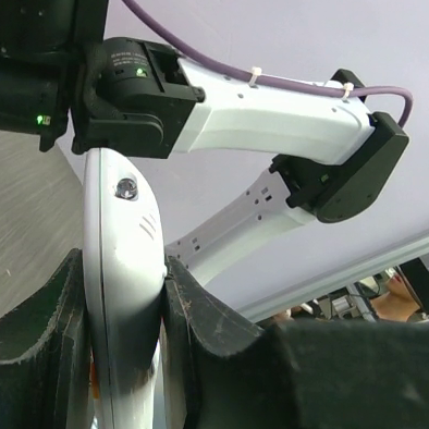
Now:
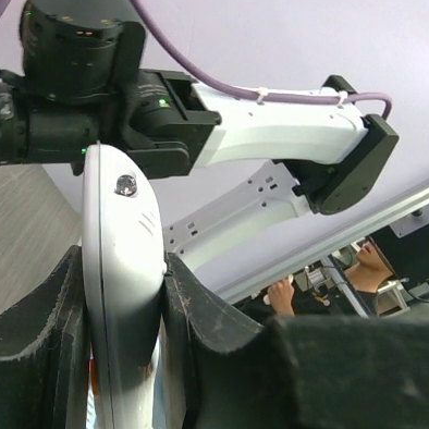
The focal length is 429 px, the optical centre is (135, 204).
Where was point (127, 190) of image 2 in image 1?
moved
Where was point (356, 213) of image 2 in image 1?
[383, 244]
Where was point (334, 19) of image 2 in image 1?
[372, 50]
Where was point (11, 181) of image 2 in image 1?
[46, 188]
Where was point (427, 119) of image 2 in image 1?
out of view
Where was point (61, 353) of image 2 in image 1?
on the gripper
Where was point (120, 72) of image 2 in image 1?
moved
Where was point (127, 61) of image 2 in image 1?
moved
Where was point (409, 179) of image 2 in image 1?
out of view
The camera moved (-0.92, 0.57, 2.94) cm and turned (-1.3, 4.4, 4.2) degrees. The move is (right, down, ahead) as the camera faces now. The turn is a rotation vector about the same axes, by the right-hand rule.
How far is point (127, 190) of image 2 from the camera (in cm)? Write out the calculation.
Same point in image 1: it moved, so can't triangulate
Depth by eye ≈ 10.5 cm
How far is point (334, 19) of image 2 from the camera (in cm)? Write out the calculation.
Same point in image 1: (372, 50)
Lens distortion: small
With the camera's turn undone = (372, 50) rotated by (1.3, -4.4, -4.2) degrees = (321, 30)
Shift in x = 321 - 334 = -13 px
Pixels from centre = 321 - 135 = 186 px
Depth = (focal length * move right - pixels from centre * move ahead) / shift = (429 * (-0.92) - 186 * 2.94) / (-13) = (-394.68 - 546.84) / (-13) = -941.52 / (-13) = 72.4 cm
